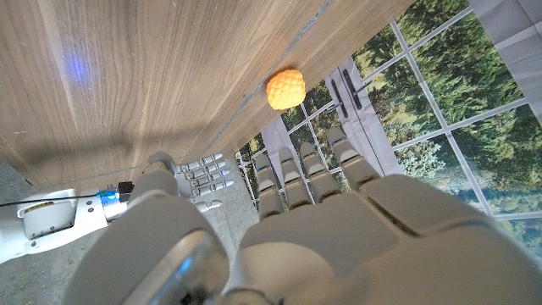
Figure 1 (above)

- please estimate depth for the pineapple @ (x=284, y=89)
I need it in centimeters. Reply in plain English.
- In this image, the depth of the pineapple @ (x=284, y=89) is roughly 44.6 cm.
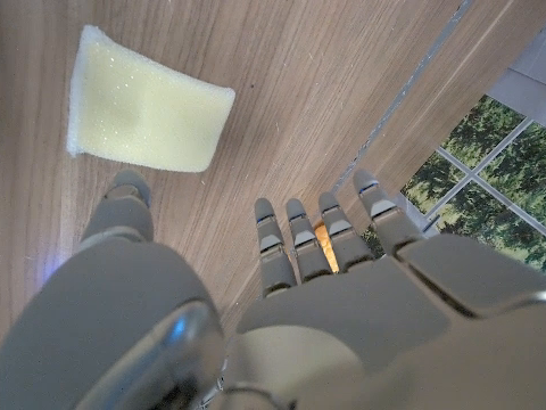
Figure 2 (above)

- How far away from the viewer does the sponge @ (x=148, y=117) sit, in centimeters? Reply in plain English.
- From the lens, the sponge @ (x=148, y=117) is about 19.4 cm away.
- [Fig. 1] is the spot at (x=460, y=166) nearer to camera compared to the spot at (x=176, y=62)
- No.
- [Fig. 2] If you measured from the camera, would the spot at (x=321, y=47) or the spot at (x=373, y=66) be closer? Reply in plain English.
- In the comparison between the spot at (x=321, y=47) and the spot at (x=373, y=66), the closer to the camera is the spot at (x=321, y=47).
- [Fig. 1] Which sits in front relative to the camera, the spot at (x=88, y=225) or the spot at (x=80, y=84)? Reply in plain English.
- Between the spot at (x=80, y=84) and the spot at (x=88, y=225), the nearer to the camera turns out to be the spot at (x=80, y=84).
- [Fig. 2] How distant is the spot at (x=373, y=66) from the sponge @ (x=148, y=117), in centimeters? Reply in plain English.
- As the crow flies, the sponge @ (x=148, y=117) to the spot at (x=373, y=66) is 24.3 cm.
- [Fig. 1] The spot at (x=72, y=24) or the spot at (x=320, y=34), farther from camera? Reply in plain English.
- Of the spot at (x=72, y=24) and the spot at (x=320, y=34), the camera is farther from the spot at (x=320, y=34).
